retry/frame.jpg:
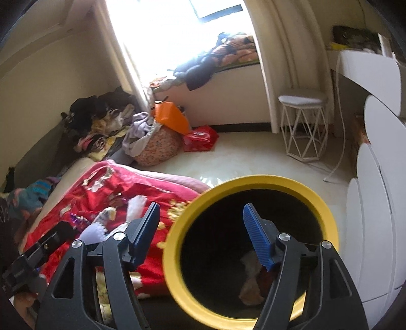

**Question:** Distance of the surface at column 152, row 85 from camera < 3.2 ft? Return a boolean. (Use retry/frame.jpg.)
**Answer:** False

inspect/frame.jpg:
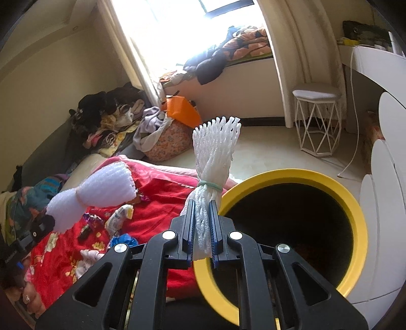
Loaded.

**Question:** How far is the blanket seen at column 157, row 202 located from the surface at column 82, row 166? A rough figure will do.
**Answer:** Roughly 5 ft.

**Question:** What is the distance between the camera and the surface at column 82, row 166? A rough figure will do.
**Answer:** Roughly 4 ft.

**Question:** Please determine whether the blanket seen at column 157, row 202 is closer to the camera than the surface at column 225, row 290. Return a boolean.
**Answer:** False

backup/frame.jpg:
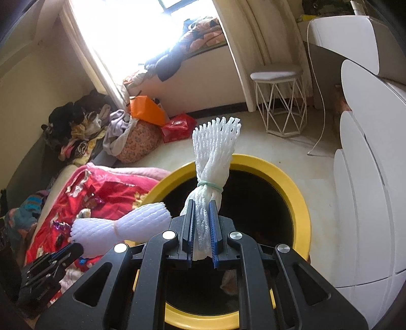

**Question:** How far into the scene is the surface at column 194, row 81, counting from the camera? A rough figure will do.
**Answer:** Roughly 4 ft.

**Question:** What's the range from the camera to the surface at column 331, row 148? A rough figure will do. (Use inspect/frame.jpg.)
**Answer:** Roughly 3 ft.

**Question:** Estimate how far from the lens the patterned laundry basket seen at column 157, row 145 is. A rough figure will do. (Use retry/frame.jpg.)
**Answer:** Roughly 5 ft.

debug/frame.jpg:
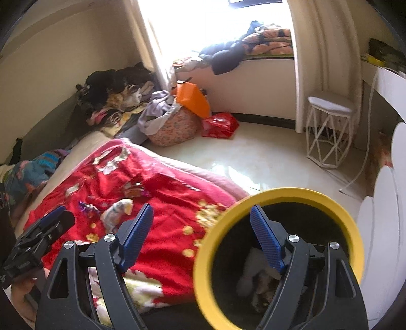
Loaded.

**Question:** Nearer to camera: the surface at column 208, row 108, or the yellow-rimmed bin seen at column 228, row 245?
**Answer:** The yellow-rimmed bin seen at column 228, row 245.

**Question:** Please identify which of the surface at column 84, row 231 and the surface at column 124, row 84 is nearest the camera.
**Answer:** The surface at column 84, row 231.

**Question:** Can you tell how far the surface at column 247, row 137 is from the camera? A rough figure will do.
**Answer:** Roughly 4 ft.

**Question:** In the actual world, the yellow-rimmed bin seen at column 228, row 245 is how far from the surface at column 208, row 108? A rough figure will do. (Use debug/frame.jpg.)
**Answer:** Roughly 5 ft.

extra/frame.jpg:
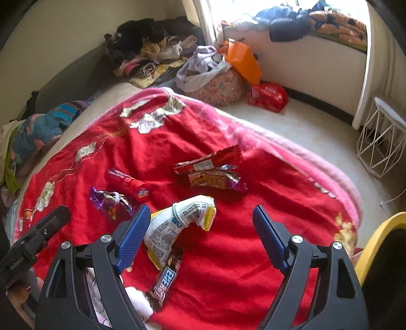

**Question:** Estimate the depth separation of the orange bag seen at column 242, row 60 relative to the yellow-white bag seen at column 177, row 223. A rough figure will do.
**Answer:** Roughly 3 ft.

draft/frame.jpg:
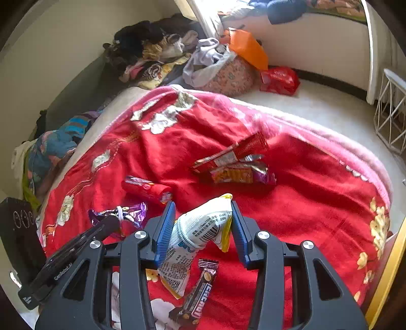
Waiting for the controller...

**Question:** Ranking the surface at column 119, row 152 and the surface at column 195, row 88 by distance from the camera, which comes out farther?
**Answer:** The surface at column 195, row 88.

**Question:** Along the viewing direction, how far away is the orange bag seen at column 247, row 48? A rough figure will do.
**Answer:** Roughly 3 ft.

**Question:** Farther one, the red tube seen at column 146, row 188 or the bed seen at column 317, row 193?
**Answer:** The red tube.

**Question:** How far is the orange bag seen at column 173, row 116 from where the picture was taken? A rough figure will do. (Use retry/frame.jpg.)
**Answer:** Roughly 5 ft.

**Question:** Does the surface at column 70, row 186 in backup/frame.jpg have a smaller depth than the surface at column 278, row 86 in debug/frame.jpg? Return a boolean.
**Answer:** True

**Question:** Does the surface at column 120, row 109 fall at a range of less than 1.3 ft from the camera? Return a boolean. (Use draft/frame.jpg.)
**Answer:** False

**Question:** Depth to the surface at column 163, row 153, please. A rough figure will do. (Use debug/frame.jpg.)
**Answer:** Roughly 5 ft.

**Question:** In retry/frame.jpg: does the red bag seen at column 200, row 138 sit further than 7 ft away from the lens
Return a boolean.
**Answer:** False

